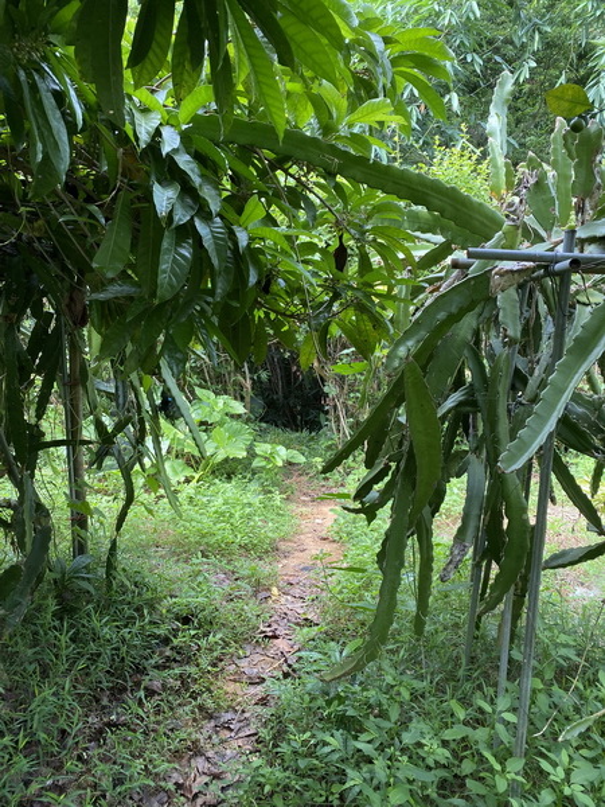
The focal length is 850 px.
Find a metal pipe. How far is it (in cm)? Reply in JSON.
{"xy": [539, 533], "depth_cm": 243.9}
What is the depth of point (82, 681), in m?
3.534
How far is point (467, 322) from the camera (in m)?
2.713
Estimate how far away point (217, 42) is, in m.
1.775
